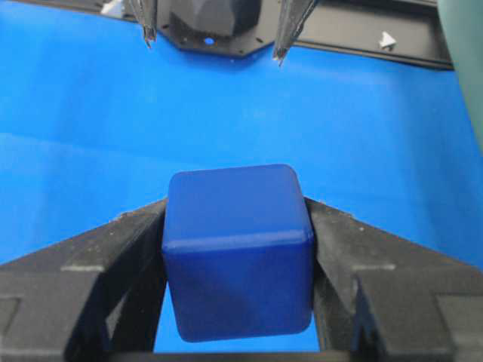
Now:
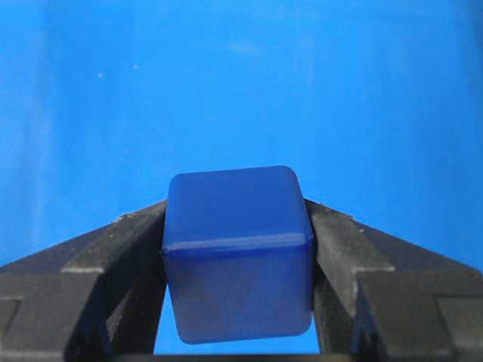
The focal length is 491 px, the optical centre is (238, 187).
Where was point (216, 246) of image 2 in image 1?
moved
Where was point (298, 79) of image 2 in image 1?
hidden
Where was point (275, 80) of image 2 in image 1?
hidden
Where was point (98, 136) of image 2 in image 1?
hidden
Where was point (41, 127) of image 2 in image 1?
hidden
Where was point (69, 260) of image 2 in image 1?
on the gripper
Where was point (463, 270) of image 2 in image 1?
on the gripper
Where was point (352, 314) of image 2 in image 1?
on the gripper
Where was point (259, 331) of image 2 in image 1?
moved
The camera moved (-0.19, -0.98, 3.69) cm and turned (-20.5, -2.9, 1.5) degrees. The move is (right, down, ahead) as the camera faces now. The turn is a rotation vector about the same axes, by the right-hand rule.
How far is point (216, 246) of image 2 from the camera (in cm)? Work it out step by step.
In image 1: it moved, so can't triangulate
Depth by eye ≈ 11.3 cm
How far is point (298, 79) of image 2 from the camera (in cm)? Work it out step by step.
In image 1: hidden, so can't triangulate
Depth by eye ≈ 44.6 cm
